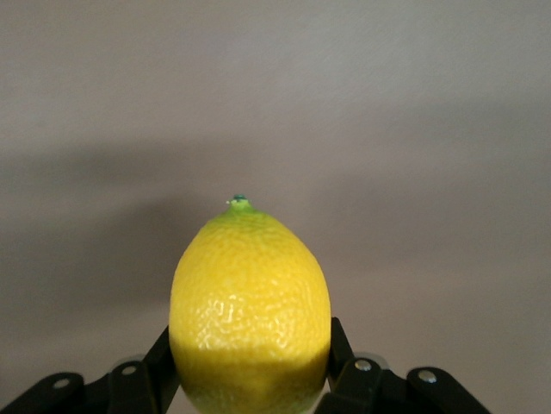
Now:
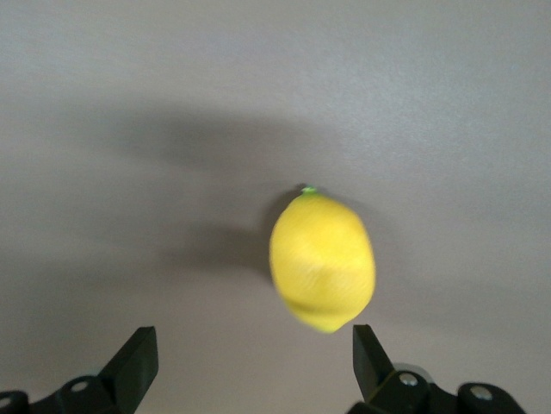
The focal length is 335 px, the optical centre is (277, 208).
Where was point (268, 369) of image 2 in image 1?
[479, 191]
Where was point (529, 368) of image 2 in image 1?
out of view
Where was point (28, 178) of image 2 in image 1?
[249, 72]
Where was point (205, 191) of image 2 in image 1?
[408, 35]
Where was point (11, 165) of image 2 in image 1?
[231, 64]
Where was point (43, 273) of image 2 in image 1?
[275, 167]
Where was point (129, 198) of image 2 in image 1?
[343, 64]
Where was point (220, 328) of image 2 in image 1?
[437, 165]
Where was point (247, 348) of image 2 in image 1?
[460, 176]
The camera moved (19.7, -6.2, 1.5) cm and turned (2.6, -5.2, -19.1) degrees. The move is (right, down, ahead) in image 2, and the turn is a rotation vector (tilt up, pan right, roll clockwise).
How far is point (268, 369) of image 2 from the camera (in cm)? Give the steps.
In image 1: (479, 191)
Lens distortion: small
Without the rotation = (479, 191) rotated by (-2.6, 5.2, 19.1) degrees = (515, 282)
Shift in x = 515 - 268 = 247 px
Pixels from centre = 515 - 277 = 238 px
Depth = (focal length · move right - pixels from centre · move ahead) / shift = (335 · 19.7 - 238 · 1.5) / 247 = (6599.5 - 357) / 247 = 6242.5 / 247 = 25.3 cm
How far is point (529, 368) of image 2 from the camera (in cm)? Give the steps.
In image 1: out of view, so can't triangulate
Estimated depth ≈ 24.2 cm
